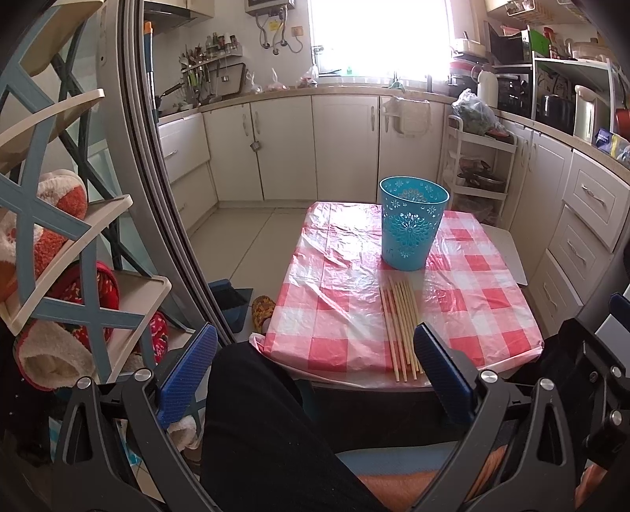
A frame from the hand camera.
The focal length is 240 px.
I want the one farther from the camera, the spot at 140,305 or the spot at 325,260. Use a full sentence.
Comparing the spot at 140,305 with the spot at 325,260, the object at greater depth is the spot at 325,260.
Which one is closer to the lens, the spot at 376,409 or the spot at 318,273, in this image? Use a full sentence.
In this photo, of the spot at 376,409 and the spot at 318,273, the one closer to the camera is the spot at 318,273.
Judging by depth only, is the spot at 209,157 nearer to the viewer than the spot at 375,299? Answer yes or no.
No.
Estimate how far from the lens the spot at 316,262 is. Use a full sentence.
The camera is separated from the spot at 316,262 by 0.498 metres.
From the spot at 318,273, how far is the spot at 209,157? Use a full sentence.
The direct distance between the spot at 318,273 and the spot at 209,157 works out to 1.376 metres.
Roughly how far is the spot at 316,262 from the spot at 140,305 in the actual scene? Use a full sentence.
The real-world distance between the spot at 316,262 and the spot at 140,305 is approximately 0.347 metres.
